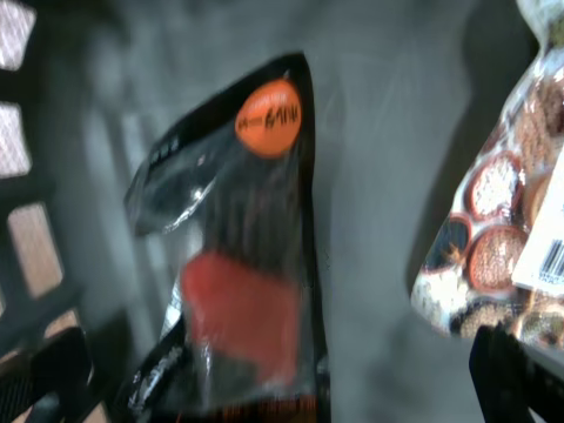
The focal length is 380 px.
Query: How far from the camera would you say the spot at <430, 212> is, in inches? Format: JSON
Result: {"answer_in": 5.2}
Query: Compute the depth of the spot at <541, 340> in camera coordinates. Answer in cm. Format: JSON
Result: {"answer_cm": 13.0}
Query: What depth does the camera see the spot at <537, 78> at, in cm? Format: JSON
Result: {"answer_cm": 10.7}
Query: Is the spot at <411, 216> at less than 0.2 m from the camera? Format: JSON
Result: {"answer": true}
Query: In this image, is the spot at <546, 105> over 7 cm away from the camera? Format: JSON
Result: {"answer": true}
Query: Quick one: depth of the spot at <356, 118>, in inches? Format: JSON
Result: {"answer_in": 5.0}
